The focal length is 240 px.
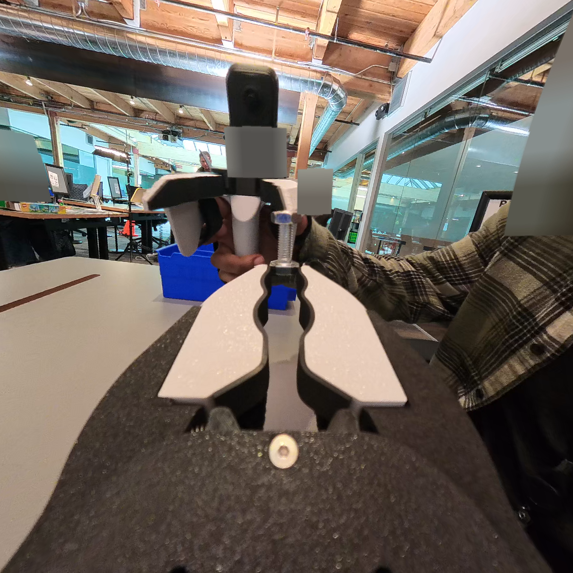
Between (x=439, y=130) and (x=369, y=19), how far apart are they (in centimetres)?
160.4

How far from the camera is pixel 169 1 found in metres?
2.537

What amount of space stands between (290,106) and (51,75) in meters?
3.540

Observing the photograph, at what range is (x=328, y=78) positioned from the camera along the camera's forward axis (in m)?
3.215

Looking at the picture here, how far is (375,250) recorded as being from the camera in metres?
4.315

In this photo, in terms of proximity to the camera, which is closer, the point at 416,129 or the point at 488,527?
the point at 488,527

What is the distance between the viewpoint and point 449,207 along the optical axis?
3.265m

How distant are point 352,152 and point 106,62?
4.208 meters

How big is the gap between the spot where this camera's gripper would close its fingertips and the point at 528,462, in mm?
339

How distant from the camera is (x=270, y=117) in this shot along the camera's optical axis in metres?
0.219

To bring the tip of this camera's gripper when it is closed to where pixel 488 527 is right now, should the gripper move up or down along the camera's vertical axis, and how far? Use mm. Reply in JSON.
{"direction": "down", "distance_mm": 50}

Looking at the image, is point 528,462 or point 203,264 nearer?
point 528,462

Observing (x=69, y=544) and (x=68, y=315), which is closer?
(x=69, y=544)

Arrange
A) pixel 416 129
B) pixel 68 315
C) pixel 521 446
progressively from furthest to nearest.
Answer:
pixel 416 129 → pixel 68 315 → pixel 521 446

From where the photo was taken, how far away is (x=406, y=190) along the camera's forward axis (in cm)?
396.9

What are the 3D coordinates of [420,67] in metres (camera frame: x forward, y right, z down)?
(2.974, 1.652, -2.704)

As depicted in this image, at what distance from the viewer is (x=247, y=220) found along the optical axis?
22.3 cm

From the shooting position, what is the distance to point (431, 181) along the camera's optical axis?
11.616ft

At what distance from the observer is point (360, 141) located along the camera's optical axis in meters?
4.604

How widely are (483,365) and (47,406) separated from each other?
49.0 centimetres

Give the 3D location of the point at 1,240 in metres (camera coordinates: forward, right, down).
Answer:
(1.825, -2.165, -0.348)

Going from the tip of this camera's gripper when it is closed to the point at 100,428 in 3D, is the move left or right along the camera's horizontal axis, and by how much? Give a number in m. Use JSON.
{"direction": "left", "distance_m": 0.043}

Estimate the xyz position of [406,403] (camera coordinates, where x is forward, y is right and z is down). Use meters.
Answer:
(0.063, 0.031, 0.031)

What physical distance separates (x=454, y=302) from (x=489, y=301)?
0.064 metres

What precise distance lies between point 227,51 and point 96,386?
4.196 m

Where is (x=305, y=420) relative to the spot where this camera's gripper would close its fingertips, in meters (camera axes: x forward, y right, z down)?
(0.109, 0.021, 0.150)

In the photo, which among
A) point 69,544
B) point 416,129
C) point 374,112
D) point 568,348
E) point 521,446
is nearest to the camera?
point 69,544
